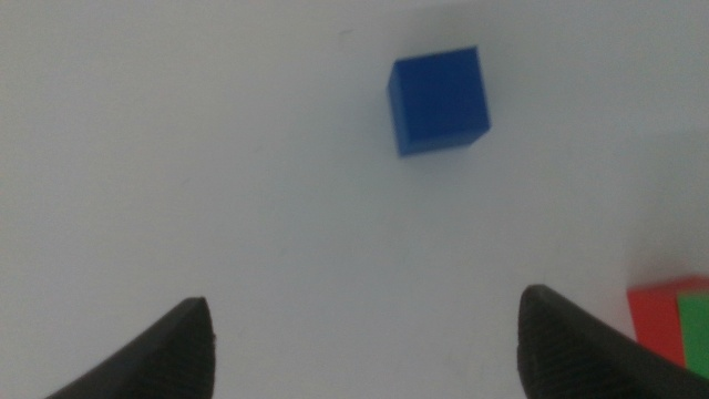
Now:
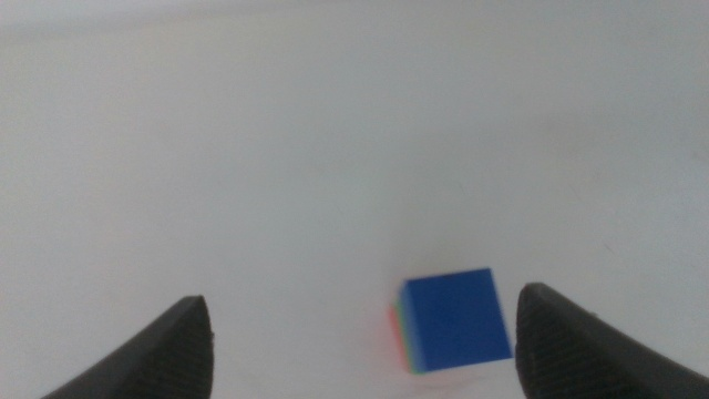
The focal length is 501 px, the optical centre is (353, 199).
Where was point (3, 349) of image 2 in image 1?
hidden
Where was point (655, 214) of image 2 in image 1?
out of view
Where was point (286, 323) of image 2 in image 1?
hidden
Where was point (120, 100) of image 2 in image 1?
out of view
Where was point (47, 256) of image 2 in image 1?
[231, 190]
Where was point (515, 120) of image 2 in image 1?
out of view
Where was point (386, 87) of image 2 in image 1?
out of view
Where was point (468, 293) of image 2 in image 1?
moved
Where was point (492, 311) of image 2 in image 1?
moved
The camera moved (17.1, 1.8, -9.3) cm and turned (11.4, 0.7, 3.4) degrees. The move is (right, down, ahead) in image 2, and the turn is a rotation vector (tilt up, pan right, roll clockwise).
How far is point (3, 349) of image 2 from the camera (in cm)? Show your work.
Match in image 1: hidden, so can't triangulate
Estimated depth ≈ 39.4 cm
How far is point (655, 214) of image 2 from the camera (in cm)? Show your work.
Match in image 1: out of view, so can't triangulate
Estimated depth ≈ 45.0 cm
